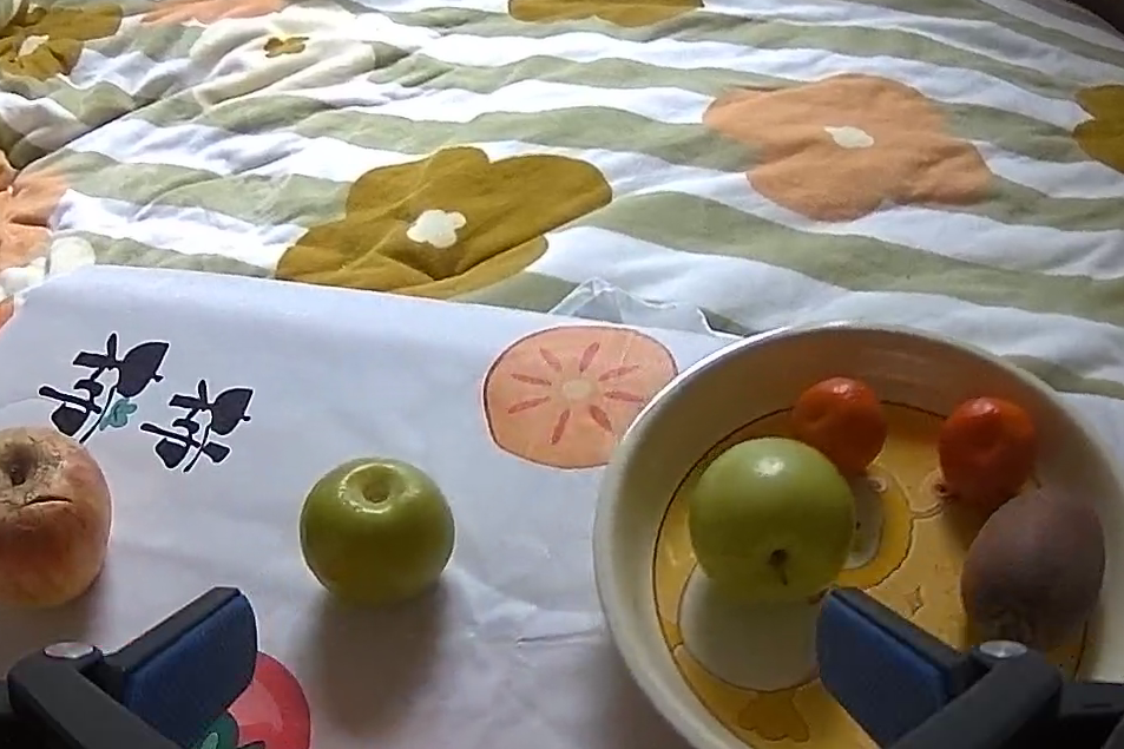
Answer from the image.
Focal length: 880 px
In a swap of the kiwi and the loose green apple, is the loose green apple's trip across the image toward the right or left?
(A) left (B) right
(B) right
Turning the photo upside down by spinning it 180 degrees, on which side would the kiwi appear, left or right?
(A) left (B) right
(A) left
